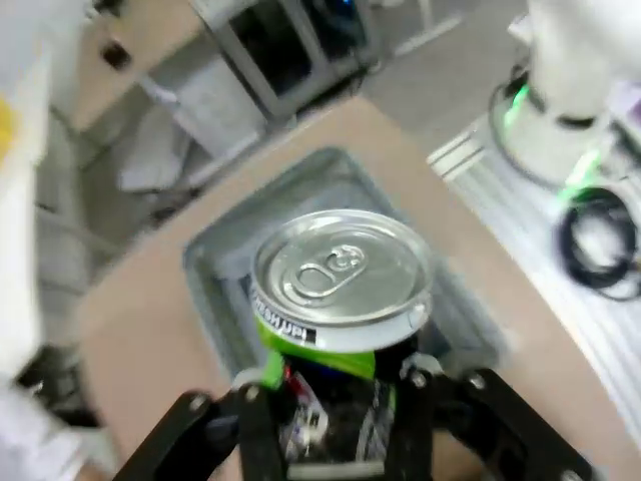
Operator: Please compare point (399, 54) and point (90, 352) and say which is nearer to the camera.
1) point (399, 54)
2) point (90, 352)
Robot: 2) point (90, 352)
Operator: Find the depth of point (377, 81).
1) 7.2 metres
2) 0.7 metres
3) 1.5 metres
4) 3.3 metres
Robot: 3) 1.5 metres
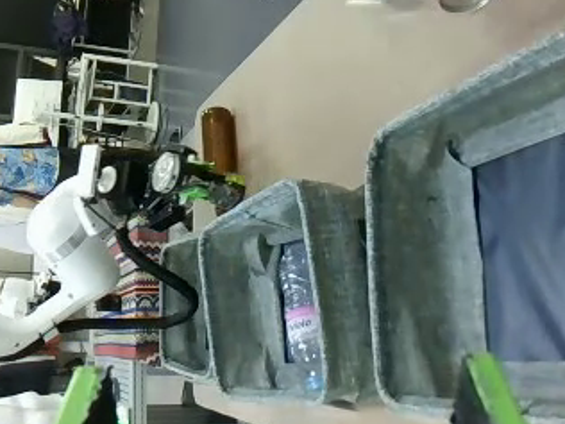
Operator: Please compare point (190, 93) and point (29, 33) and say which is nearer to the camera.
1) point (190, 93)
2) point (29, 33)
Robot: 1) point (190, 93)
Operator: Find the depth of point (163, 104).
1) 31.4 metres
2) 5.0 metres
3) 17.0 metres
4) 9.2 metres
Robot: 2) 5.0 metres
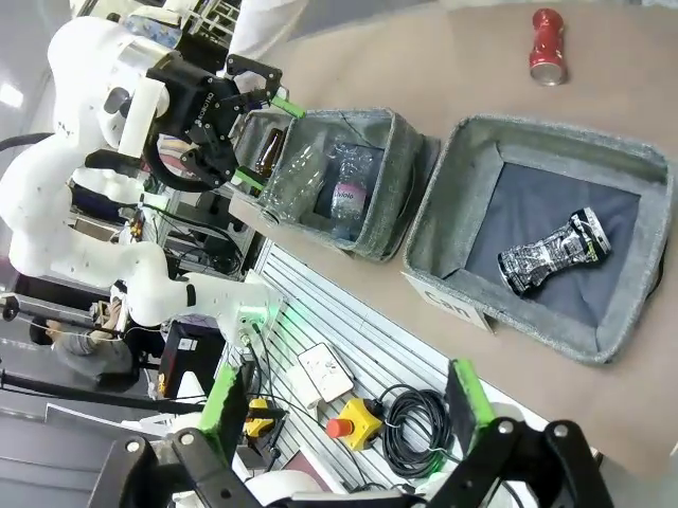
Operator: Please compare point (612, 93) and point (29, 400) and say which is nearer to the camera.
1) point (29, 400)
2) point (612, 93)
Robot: 2) point (612, 93)
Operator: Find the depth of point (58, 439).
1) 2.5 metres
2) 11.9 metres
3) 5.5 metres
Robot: 1) 2.5 metres
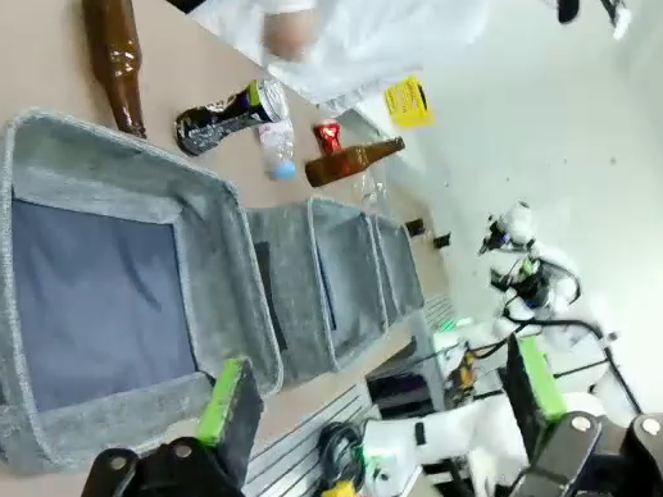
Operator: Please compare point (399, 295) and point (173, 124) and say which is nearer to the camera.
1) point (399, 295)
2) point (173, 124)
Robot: 2) point (173, 124)
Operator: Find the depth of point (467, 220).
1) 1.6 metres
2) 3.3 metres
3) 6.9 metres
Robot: 2) 3.3 metres
